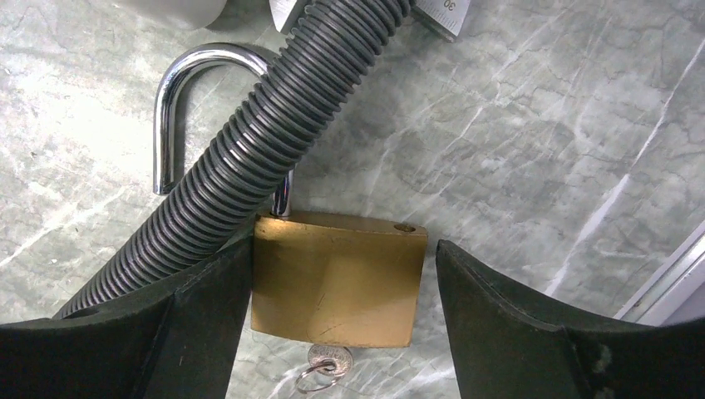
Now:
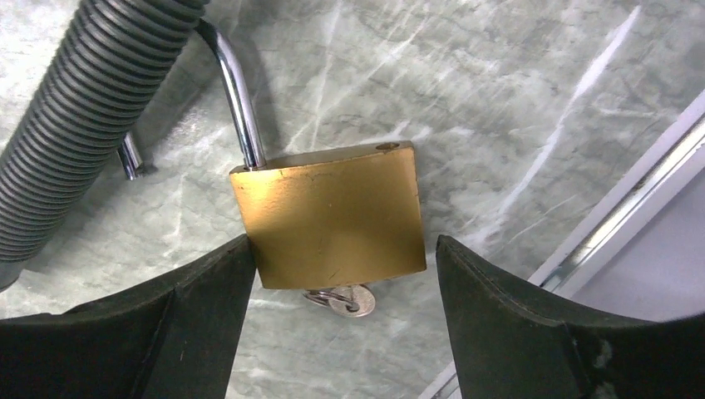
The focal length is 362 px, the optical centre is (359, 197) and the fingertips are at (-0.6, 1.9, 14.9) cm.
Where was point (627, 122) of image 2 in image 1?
[623, 262]
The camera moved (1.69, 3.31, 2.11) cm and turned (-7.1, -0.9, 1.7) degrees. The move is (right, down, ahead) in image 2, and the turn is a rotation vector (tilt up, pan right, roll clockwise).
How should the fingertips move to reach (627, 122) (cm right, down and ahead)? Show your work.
Match in image 1: (623, 262)
Lens distortion: small
Corrected for the turn = (623, 262) rotated by (7.1, 0.9, -1.7) degrees = (629, 209)
Parallax in y = 209 - 122 = 87 px
Pixels from centre = 209 - 197 = 12 px
Depth = (focal length * move down - pixels from centre * move ahead) / parallax = (362 * 3.31 - 12 * 2.11) / 87 = (1198.22 - 25.32) / 87 = 1172.9 / 87 = 13.5 cm
Right of the camera ≈ 10.2 cm
Down from the camera ≈ -2.8 cm
Offset = (right, down, depth) - fingertips = (10.2, -2.8, 13.5) - (-0.6, 1.9, 14.9) = (10.8, -4.7, -1.4) cm
Between the fingers? no
